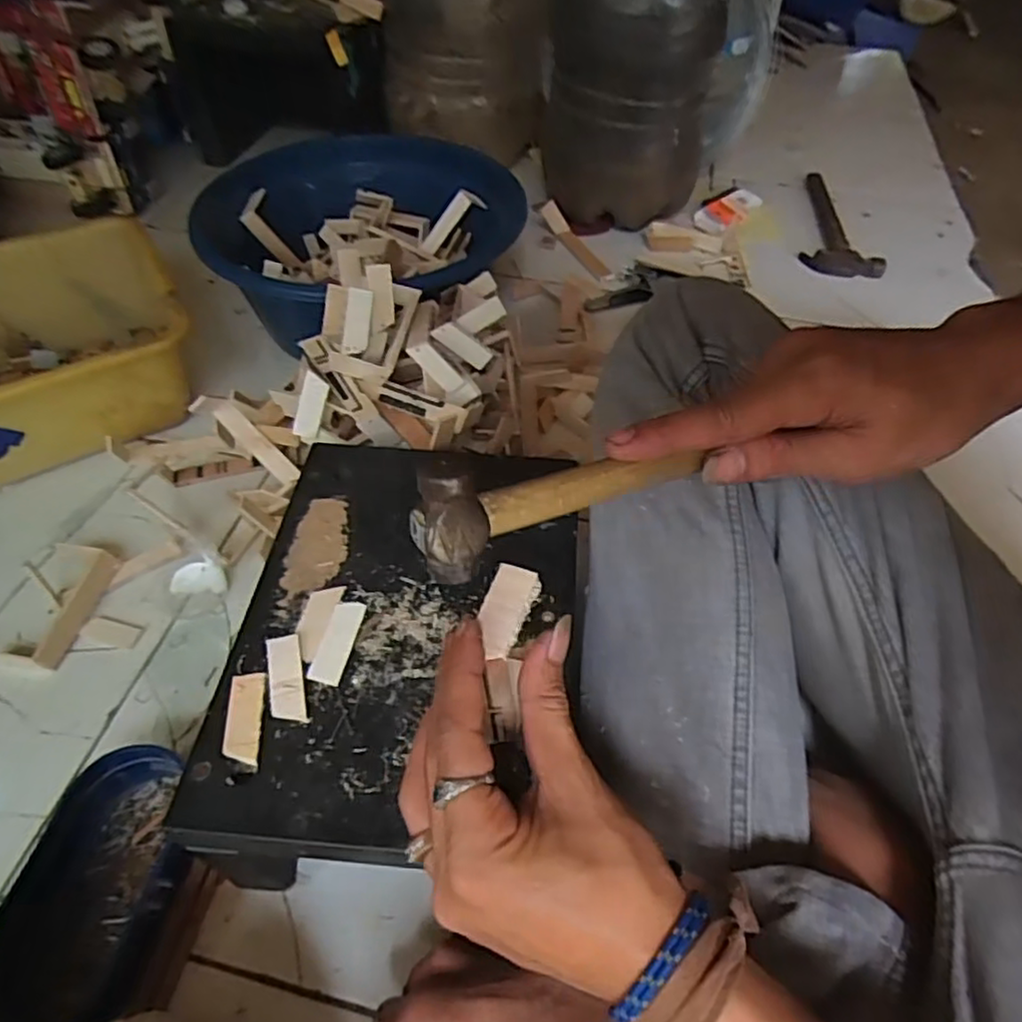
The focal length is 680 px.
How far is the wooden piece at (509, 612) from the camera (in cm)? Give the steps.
Opposite edges: (528, 570), (486, 659)
True size ≈ 4.4 cm
Apparent size = √((528 - 486)² + (659 - 570)²) = 98 px
Distance from the camera = focal length · true size / apparent size = 680 · 4.4 / 98 = 30.5 cm
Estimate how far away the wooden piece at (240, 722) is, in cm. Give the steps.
Opposite edges: (254, 673), (244, 766)
True size ≈ 5.2 cm
Apparent size = √((254 - 244)² + (766 - 673)²) = 94 px
Distance from the camera = focal length · true size / apparent size = 680 · 5.2 / 94 = 37.6 cm
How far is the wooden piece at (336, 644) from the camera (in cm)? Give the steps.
Opposite edges: (354, 601), (320, 683)
True size ≈ 5.3 cm
Apparent size = √((354 - 320)² + (683 - 601)²) = 89 px
Distance from the camera = focal length · true size / apparent size = 680 · 5.3 / 89 = 40.5 cm
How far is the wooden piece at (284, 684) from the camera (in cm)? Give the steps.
Opposite edges: (281, 636), (289, 721)
True size ≈ 4.8 cm
Apparent size = √((289 - 281)² + (721 - 636)²) = 85 px
Distance from the camera = focal length · true size / apparent size = 680 · 4.8 / 85 = 38.4 cm
